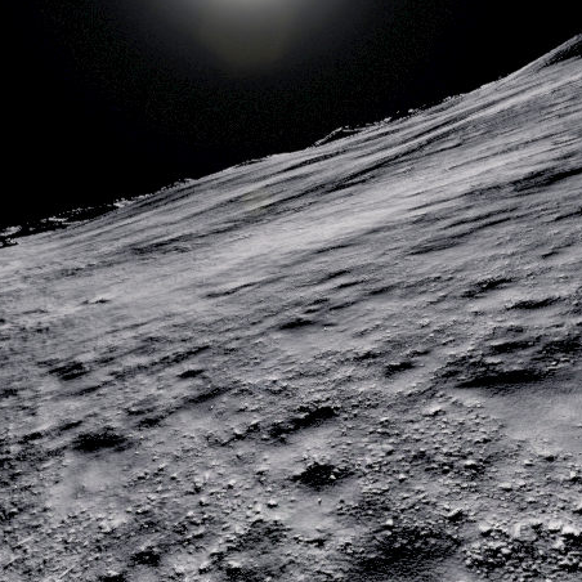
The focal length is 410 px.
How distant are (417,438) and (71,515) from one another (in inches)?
168

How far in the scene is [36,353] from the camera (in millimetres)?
12902

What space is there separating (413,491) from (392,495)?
0.65 ft

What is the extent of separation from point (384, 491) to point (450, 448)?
2.62 ft

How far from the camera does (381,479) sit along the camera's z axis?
4.14 metres

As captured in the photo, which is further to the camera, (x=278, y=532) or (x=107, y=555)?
(x=107, y=555)

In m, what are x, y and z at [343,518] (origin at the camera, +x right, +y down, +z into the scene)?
(0.46, 2.05, 3.86)

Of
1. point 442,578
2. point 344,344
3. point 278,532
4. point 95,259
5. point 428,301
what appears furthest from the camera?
point 95,259

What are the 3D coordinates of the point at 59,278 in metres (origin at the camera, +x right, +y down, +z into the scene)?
(-15.38, -0.82, 26.23)

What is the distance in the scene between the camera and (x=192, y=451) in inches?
217

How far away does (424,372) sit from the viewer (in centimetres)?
557

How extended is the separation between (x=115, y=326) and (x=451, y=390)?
10.9 metres

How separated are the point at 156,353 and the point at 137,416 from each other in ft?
8.86

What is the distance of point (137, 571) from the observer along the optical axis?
156 inches

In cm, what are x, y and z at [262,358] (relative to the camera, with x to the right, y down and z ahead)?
(-55, 121, 748)

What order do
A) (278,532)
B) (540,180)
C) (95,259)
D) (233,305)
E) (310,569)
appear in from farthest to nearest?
(95,259), (540,180), (233,305), (278,532), (310,569)

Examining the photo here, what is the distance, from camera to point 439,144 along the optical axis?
27.5 metres

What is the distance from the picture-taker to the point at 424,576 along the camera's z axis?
320cm

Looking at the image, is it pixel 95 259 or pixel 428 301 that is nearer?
pixel 428 301

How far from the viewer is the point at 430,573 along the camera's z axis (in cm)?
320

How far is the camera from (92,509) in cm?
502

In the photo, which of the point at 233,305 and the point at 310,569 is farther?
the point at 233,305

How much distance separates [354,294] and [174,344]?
4.34m
